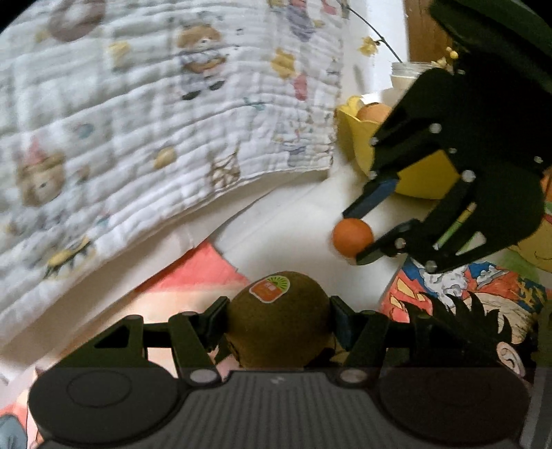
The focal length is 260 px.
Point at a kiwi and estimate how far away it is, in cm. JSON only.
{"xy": [284, 332], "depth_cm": 12.1}
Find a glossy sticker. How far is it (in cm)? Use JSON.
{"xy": [267, 290], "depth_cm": 13.4}
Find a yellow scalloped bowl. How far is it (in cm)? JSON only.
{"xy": [432, 177], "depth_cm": 23.5}
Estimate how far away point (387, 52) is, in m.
0.327
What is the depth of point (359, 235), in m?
0.191
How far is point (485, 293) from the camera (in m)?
0.162
